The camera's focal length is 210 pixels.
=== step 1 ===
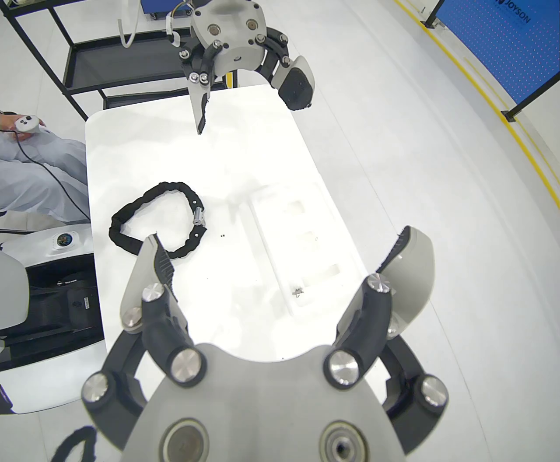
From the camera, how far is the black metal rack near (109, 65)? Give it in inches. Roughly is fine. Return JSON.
{"value_in": 34}
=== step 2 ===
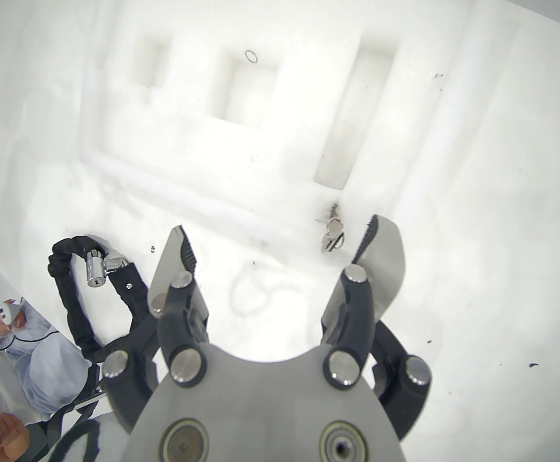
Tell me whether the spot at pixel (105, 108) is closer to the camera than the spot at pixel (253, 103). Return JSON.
{"value": false}
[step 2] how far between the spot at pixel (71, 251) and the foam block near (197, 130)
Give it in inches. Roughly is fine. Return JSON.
{"value_in": 11}
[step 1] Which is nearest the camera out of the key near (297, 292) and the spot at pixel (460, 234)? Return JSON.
{"value": "key near (297, 292)"}
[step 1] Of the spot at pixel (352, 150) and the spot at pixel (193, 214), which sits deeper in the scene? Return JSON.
{"value": "spot at pixel (352, 150)"}
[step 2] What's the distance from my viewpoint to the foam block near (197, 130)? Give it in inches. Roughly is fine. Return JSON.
{"value_in": 7}
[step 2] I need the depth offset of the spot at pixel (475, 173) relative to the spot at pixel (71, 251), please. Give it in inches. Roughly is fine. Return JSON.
{"value_in": -5}
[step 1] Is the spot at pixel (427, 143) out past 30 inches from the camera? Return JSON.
{"value": true}
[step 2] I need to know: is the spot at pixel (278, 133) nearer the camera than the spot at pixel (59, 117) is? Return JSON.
{"value": true}
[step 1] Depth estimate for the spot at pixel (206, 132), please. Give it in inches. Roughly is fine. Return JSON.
{"value_in": 23}
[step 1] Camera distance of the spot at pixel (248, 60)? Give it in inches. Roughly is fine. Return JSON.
{"value_in": 9}
